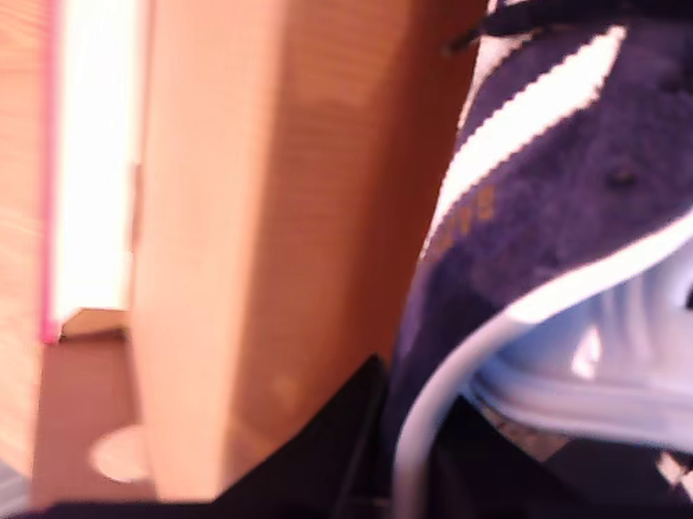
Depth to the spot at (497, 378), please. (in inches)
4.0 inches
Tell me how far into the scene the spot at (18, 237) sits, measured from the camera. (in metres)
0.406 metres
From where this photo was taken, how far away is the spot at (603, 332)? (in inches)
4.1 inches
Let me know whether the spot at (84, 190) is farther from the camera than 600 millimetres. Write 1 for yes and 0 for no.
0
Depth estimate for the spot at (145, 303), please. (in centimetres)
30.8 centimetres
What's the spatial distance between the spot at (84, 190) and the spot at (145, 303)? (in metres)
0.075 metres
